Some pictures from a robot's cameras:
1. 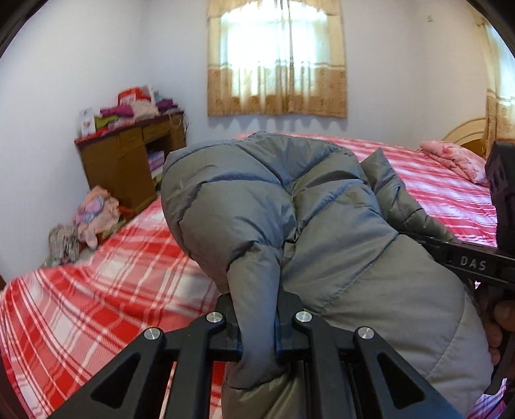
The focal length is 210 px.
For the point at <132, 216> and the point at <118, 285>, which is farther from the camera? The point at <132, 216>
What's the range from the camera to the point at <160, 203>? 50.5 centimeters
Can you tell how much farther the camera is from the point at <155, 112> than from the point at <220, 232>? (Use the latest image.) 157.0 centimeters
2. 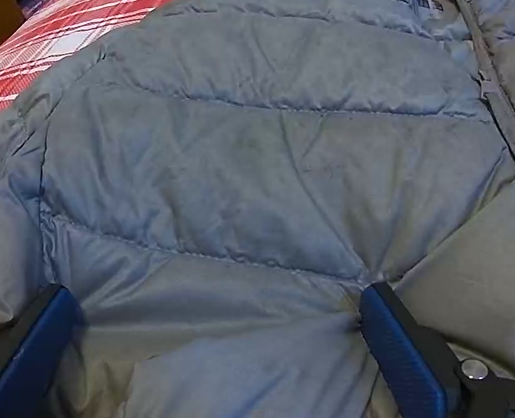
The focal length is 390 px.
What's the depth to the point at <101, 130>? 11.7 centimeters
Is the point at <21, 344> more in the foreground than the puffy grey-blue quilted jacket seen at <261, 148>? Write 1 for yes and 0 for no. 1
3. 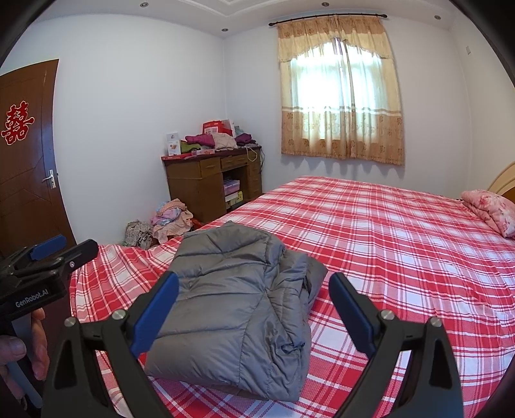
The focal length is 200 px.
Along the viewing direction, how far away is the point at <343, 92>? 170.1 centimeters
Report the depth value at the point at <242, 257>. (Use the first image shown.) 10.6 centimeters
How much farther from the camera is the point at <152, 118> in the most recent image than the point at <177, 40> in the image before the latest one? 161.4 centimeters
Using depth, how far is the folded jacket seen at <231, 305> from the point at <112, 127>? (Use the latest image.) 204.0 centimeters
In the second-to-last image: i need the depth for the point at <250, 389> 7.9 centimeters
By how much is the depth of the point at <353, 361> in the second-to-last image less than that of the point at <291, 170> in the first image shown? 10.7 centimeters
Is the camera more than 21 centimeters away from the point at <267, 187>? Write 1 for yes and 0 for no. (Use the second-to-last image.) 0
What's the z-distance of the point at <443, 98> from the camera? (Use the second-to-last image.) 13.3 centimeters
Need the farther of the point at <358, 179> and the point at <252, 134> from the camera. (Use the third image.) The point at <252, 134>
